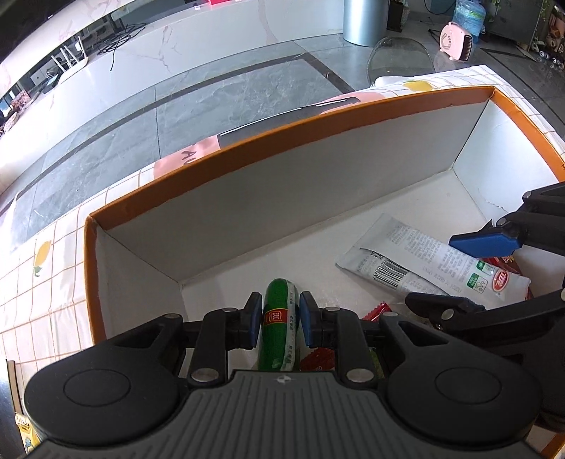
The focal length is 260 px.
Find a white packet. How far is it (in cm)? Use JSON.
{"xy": [369, 265], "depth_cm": 18.7}
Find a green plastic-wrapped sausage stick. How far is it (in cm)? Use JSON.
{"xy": [277, 351], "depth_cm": 11.8}
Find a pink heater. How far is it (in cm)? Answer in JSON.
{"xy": [456, 42], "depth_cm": 97.5}
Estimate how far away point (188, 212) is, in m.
0.140
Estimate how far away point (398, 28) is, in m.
1.231
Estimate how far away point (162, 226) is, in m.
0.140
